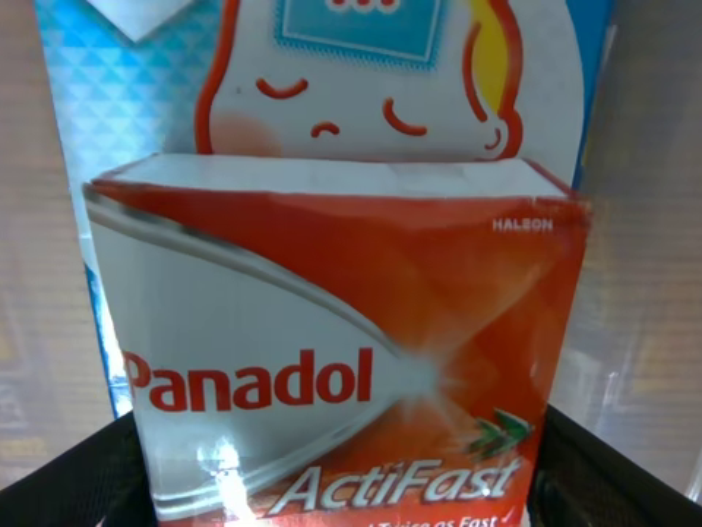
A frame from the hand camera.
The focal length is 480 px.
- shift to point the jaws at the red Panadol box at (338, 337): Left by 0.1 cm, then up by 3.3 cm.
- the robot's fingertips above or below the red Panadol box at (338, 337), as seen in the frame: Below.
